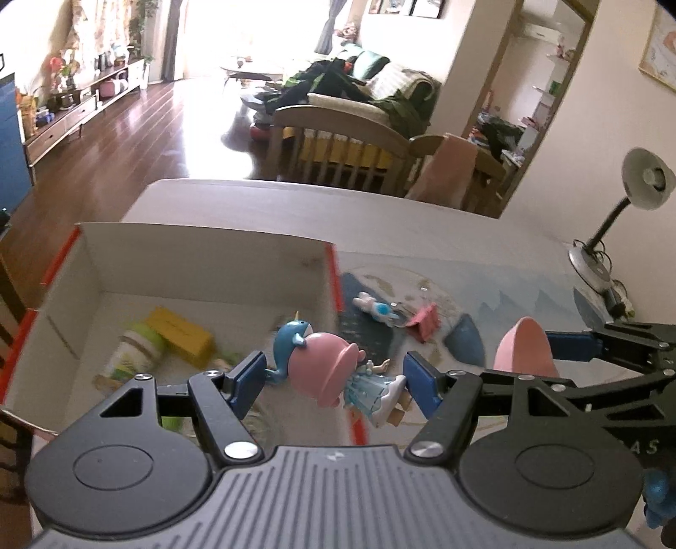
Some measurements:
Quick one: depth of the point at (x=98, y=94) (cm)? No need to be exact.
The point at (x=98, y=94) sits about 201 cm away.

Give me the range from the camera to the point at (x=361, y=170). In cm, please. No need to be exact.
Approximately 195 cm.

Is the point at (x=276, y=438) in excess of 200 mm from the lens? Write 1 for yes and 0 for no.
1

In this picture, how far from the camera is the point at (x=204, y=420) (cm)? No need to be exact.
About 7 cm from the camera.

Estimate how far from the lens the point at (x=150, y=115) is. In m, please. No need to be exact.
Maybe 2.39 m.

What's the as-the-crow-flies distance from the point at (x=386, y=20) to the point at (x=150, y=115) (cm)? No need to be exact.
Straight line: 261 cm.

